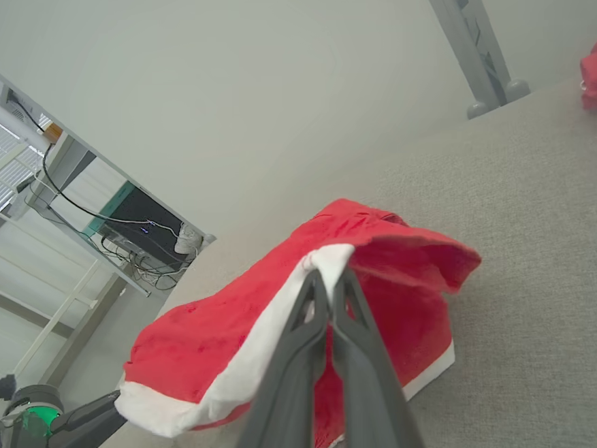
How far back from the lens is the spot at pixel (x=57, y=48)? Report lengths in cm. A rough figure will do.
Approximately 87 cm.

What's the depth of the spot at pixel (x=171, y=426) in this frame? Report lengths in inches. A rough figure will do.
The spot at pixel (x=171, y=426) sits about 8 in away.

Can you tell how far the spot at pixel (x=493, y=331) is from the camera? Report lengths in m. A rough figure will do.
The spot at pixel (x=493, y=331) sits about 0.20 m away.

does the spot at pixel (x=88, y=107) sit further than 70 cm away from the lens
yes

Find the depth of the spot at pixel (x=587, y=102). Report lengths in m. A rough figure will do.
Depth: 0.26 m.

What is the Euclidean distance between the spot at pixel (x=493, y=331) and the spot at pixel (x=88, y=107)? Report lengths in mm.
Roughly 1094 mm in a straight line.

